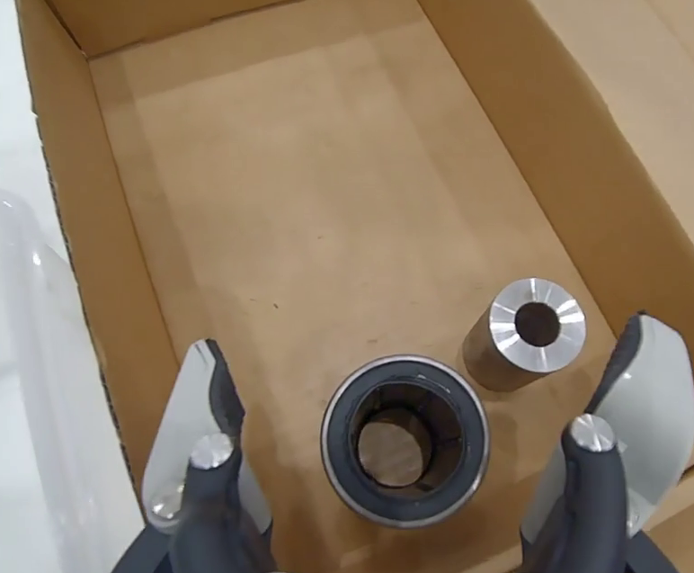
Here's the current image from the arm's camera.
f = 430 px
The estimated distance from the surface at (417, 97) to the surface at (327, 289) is 130 mm.
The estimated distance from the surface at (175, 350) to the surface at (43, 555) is 101 mm.
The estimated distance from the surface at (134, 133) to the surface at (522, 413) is 249 mm.
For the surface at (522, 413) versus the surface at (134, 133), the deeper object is the surface at (134, 133).
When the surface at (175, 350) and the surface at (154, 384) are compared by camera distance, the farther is the surface at (175, 350).
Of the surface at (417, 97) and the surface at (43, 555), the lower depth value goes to the surface at (43, 555).
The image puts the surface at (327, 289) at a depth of 218 mm.
